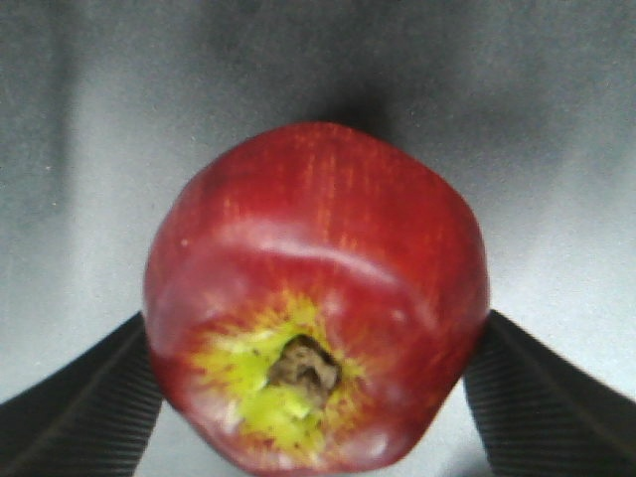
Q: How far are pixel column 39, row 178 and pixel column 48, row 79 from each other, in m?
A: 0.031
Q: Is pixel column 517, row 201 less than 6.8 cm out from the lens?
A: No.
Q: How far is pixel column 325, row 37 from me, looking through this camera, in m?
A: 0.142
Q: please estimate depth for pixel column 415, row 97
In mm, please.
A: 144
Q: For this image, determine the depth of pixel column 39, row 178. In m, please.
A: 0.158
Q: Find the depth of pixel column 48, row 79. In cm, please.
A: 15.0
